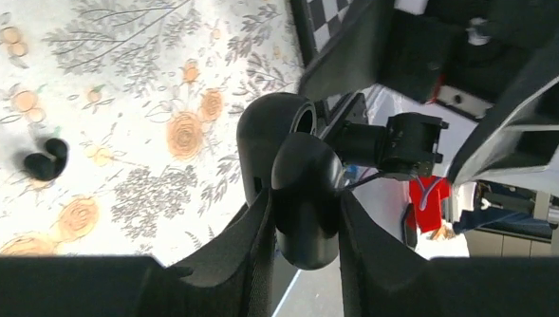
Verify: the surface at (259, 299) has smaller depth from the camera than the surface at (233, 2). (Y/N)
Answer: Y.
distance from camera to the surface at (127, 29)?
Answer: I'd say 0.295 metres.
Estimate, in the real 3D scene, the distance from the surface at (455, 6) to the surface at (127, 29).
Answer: Around 0.221 metres.
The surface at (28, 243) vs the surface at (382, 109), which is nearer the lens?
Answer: The surface at (28, 243) is nearer.
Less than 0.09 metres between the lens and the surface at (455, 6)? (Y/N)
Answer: N.
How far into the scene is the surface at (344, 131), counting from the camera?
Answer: I'd say 0.591 metres.
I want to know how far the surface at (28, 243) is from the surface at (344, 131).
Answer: ~0.423 metres
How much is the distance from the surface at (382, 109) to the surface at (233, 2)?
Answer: Straight line: 0.453 metres.
